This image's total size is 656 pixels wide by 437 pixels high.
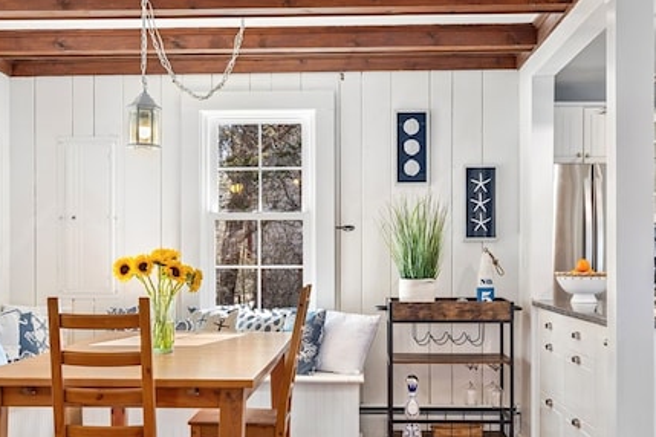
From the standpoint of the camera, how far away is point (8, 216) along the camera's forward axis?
5.53 meters

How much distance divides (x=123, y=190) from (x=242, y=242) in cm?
90

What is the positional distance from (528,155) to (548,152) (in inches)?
5.4

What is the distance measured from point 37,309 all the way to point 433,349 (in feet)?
8.75

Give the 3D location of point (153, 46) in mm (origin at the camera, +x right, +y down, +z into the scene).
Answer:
(-1102, -1086, 5095)

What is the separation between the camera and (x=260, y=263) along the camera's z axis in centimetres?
553

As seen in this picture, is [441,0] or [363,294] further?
[363,294]

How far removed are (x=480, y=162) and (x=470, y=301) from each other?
1036 millimetres

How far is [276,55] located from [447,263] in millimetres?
1805

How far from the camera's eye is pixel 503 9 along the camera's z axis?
419 cm

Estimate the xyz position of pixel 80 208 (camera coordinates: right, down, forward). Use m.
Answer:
(-1.72, -0.07, 5.54)

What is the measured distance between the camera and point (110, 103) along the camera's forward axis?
558 cm

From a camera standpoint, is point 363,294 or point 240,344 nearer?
point 240,344

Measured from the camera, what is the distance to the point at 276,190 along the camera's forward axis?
556 cm

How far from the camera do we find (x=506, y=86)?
550cm

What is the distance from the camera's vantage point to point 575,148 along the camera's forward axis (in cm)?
561

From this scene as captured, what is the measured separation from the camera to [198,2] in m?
4.15

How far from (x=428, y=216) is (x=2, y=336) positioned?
2836 millimetres

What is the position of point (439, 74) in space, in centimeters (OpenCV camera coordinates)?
(76, -99, 552)

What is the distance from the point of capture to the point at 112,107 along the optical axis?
18.3 feet

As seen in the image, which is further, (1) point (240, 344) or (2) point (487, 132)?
(2) point (487, 132)
